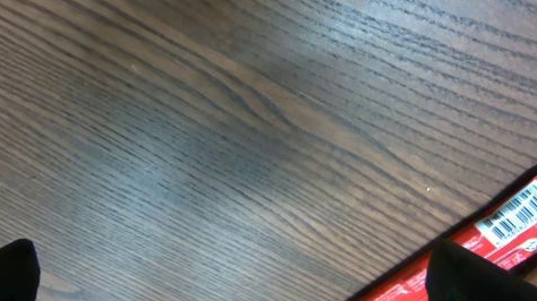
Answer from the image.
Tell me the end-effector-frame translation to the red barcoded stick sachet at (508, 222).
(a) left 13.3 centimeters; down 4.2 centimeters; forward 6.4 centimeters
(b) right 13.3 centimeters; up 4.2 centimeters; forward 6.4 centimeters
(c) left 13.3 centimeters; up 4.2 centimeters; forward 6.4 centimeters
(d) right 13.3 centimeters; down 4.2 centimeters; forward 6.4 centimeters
d
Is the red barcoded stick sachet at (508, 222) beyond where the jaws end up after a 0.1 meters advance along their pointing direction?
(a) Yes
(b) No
b
